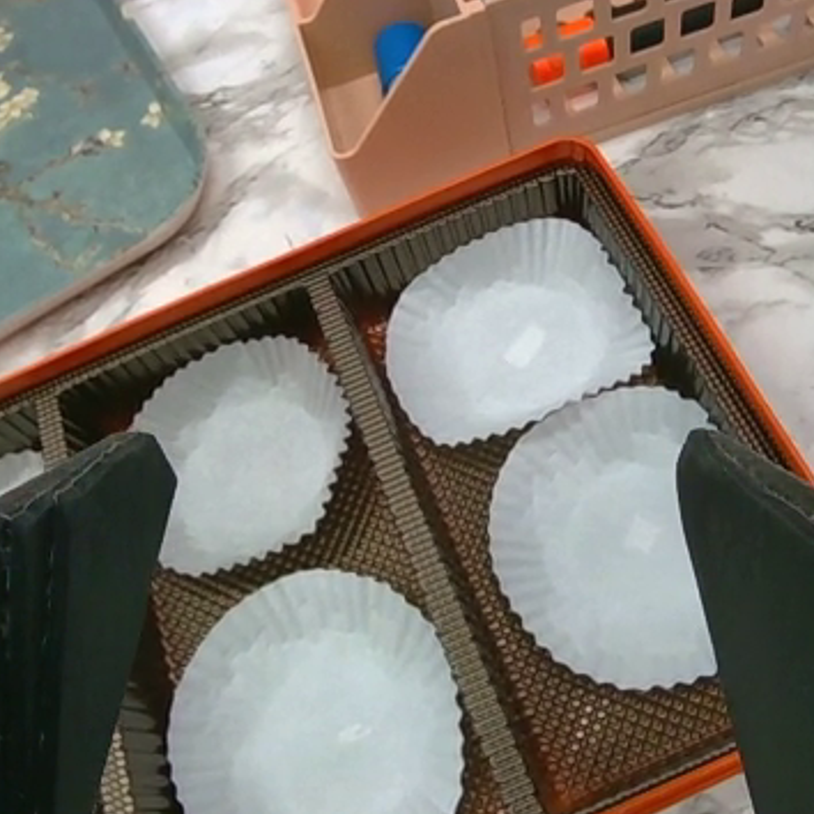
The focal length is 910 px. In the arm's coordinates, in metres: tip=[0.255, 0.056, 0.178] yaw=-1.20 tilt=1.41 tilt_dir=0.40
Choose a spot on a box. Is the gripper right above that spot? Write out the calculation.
Box: pixel (684, 300)
Where the gripper would land: (530, 654)
Gap right in the image ≈ 0.059 m
Gap up in the image ≈ 0.096 m
Image right, in the arm's axes = (cos(yaw), sin(yaw)) = (cos(-1.20), sin(-1.20)) = (0.362, -0.932)
Image up, in the arm's axes = (-sin(yaw), cos(yaw)) = (0.932, 0.362)
Move = gap right × image right + gap up × image up = 0.059 × (0.362, -0.932) + 0.096 × (0.932, 0.362) = (0.111, -0.020) m
Goal = tip + move = (0.255, 0.056) + (0.111, -0.020) = (0.366, 0.036) m
Distance to move = √(0.111² + (-0.020)²) = 0.113 m
Lined up (within 0.02 m)? 0.113 ≥ 0.02, so no
